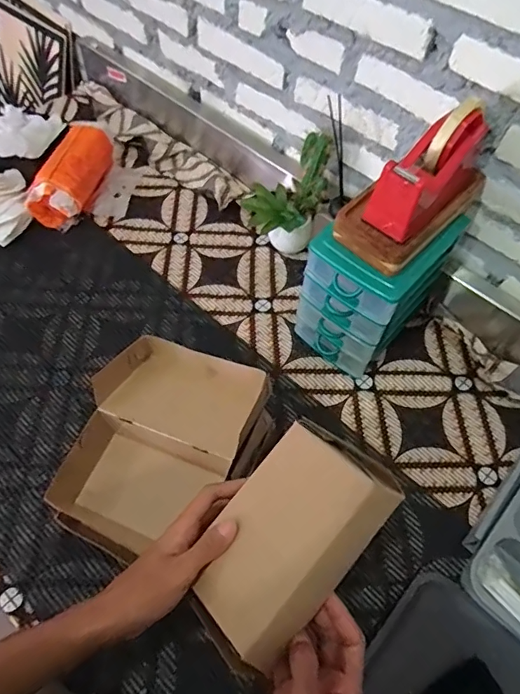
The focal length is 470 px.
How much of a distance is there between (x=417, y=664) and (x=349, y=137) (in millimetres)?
702

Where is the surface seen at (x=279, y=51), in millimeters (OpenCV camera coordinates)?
(29, -448, 714)

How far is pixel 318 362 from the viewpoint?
2.414ft

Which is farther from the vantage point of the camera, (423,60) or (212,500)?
(423,60)

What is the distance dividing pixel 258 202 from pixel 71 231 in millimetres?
340

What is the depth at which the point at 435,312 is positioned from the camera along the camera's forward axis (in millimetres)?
738

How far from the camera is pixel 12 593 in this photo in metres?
0.548

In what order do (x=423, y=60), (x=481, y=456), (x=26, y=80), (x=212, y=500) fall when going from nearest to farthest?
(x=212, y=500)
(x=423, y=60)
(x=481, y=456)
(x=26, y=80)

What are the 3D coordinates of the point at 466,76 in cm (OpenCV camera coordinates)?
(24.5, -32.1, 55.8)

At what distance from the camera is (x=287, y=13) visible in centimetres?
66.9

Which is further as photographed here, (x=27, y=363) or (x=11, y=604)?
(x=27, y=363)

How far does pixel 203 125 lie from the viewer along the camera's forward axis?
956mm

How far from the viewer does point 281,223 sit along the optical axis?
0.793 meters

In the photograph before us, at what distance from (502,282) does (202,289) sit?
46.8cm

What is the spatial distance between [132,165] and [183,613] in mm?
792

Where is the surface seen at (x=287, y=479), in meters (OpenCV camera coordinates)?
(0.023, 0.113, 0.399)

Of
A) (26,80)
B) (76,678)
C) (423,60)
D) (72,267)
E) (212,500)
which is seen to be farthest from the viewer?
(26,80)

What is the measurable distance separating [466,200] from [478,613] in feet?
1.627

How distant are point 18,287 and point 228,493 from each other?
0.561m

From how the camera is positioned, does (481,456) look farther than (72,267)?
No

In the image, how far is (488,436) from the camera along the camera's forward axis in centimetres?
68.5

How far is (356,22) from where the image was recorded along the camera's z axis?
0.601m

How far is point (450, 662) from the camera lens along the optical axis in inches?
20.59
